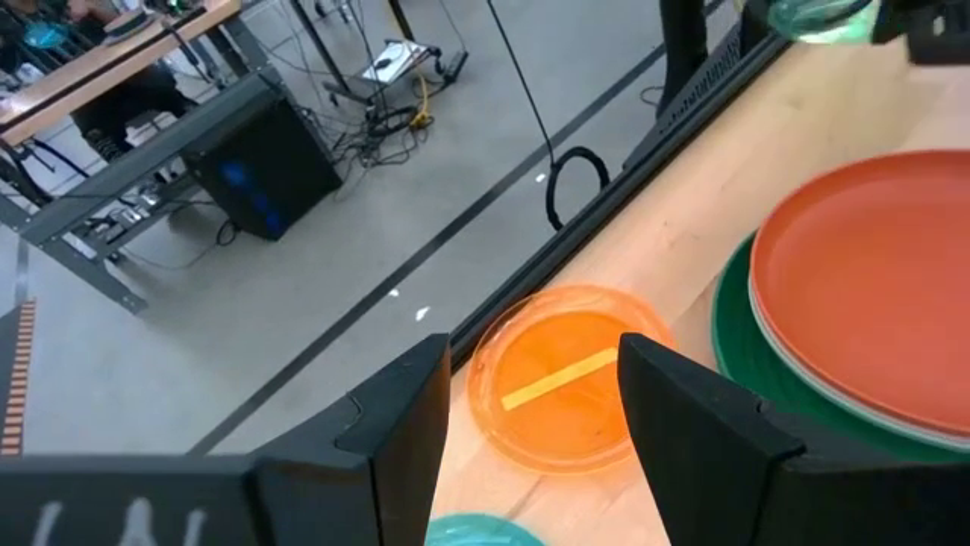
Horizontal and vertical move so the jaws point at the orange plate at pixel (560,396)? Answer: The planar move that aligns the end effector with the orange plate is 4.1 cm right and 14.9 cm down.
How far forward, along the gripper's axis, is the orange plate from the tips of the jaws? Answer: Only counting the approach direction, the orange plate is forward of the fingertip plane by 21.2 cm.
